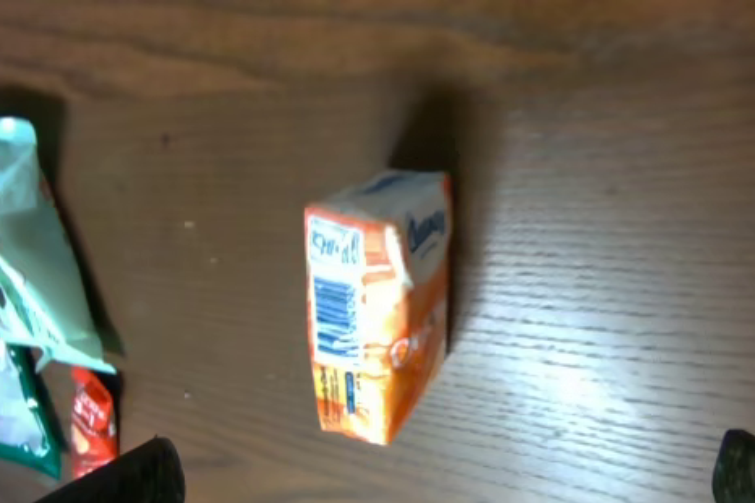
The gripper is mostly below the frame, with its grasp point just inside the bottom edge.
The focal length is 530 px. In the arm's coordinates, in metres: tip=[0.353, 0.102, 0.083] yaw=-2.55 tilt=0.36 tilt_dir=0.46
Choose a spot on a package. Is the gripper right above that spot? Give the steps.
Package: pixel (376, 227)
Spot straight below the gripper: (538, 295)
Gap right in the picture ≈ -0.032 m
Gap up in the picture ≈ 0.033 m
Picture right, in the arm's axes = (cos(yaw), sin(yaw)) = (cos(-2.55), sin(-2.55)) = (-0.830, -0.558)
Picture up, in the arm's axes = (-sin(yaw), cos(yaw)) = (0.558, -0.830)
Move = gap right × picture right + gap up × picture up = -0.032 × (-0.830, -0.558) + 0.033 × (0.558, -0.830) = (0.045, -0.010) m
Goal = tip + move = (0.353, 0.102) + (0.045, -0.010) = (0.398, 0.092) m
Distance to move = √(0.045² + (-0.010)²) = 0.046 m
Lined up (within 0.02 m)? 0.046 ≥ 0.02, so no
